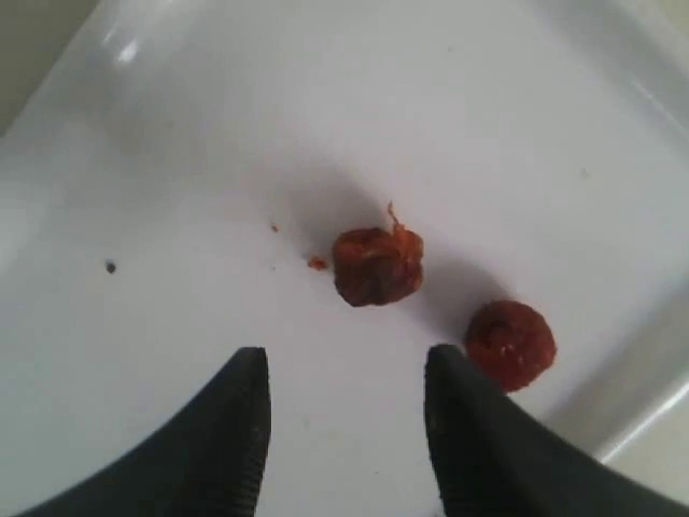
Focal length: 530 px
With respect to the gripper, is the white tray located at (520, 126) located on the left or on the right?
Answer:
Looks like right.
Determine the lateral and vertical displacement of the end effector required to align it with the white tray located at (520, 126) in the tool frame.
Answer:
Move the gripper 5.1 cm right and 5.0 cm up.
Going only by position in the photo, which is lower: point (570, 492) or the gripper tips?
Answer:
Point (570, 492) is lower in the photo.
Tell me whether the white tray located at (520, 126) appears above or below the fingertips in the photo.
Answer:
In the photo, the white tray located at (520, 126) is above the fingertips.
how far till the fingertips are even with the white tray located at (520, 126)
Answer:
5.5 cm ahead.
